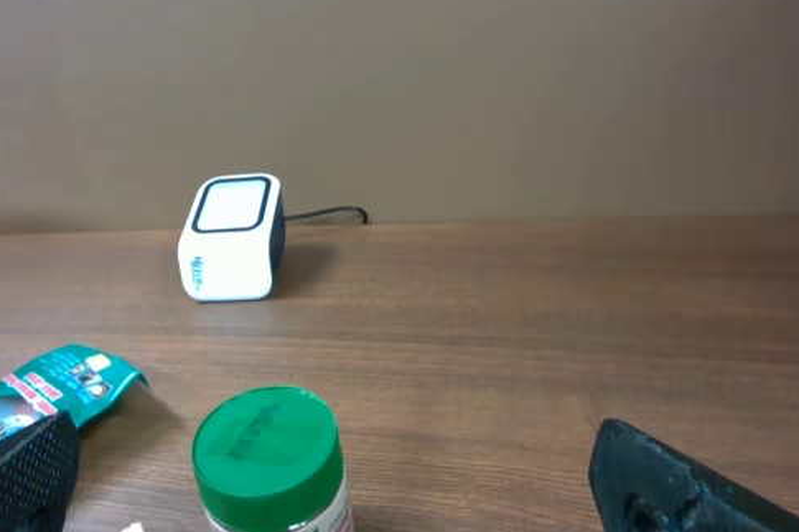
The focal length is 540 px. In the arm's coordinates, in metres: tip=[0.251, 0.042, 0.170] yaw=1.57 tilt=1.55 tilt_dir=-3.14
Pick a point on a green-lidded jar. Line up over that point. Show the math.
Green-lidded jar: at (267, 453)
Where the gripper would land: below the image
Gap right in the image ≈ -0.040 m
Gap up in the image ≈ 0.095 m
Image right, in the arm's axes = (cos(yaw), sin(yaw)) = (cos(1.57), sin(1.57)) = (0.001, 1.000)
Image up, in the arm's axes = (-sin(yaw), cos(yaw)) = (-1.000, 0.001)
Move = gap right × image right + gap up × image up = -0.040 × (0.001, 1.000) + 0.095 × (-1.000, 0.001) = (-0.095, -0.040) m
Goal = tip + move = (0.251, 0.042) + (-0.095, -0.040) = (0.156, 0.002) m
Length of the move = √((-0.095)² + (-0.040)²) = 0.103 m
Already lined up (within 0.02 m)? 0.103 ≥ 0.02, so no
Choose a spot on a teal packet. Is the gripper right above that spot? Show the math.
Teal packet: at (73, 381)
Where the gripper would land: below the image
Gap right in the image ≈ -0.201 m
Gap up in the image ≈ 0.220 m
Image right, in the arm's axes = (cos(yaw), sin(yaw)) = (cos(1.57), sin(1.57)) = (0.001, 1.000)
Image up, in the arm's axes = (-sin(yaw), cos(yaw)) = (-1.000, 0.001)
Move = gap right × image right + gap up × image up = -0.201 × (0.001, 1.000) + 0.220 × (-1.000, 0.001) = (-0.220, -0.201) m
Goal = tip + move = (0.251, 0.042) + (-0.220, -0.201) = (0.031, -0.159) m
Length of the move = √((-0.220)² + (-0.201)²) = 0.298 m
Lined up (within 0.02 m)? 0.298 ≥ 0.02, so no
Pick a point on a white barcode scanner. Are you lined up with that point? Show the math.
White barcode scanner: at (231, 242)
Where the gripper would land: below the image
Gap right in the image ≈ -0.113 m
Gap up in the image ≈ 0.378 m
Image right, in the arm's axes = (cos(yaw), sin(yaw)) = (cos(1.57), sin(1.57)) = (0.001, 1.000)
Image up, in the arm's axes = (-sin(yaw), cos(yaw)) = (-1.000, 0.001)
Move = gap right × image right + gap up × image up = -0.113 × (0.001, 1.000) + 0.378 × (-1.000, 0.001) = (-0.378, -0.113) m
Goal = tip + move = (0.251, 0.042) + (-0.378, -0.113) = (-0.127, -0.071) m
Length of the move = √((-0.378)² + (-0.113)²) = 0.395 m
Lined up (within 0.02 m)? 0.395 ≥ 0.02, so no
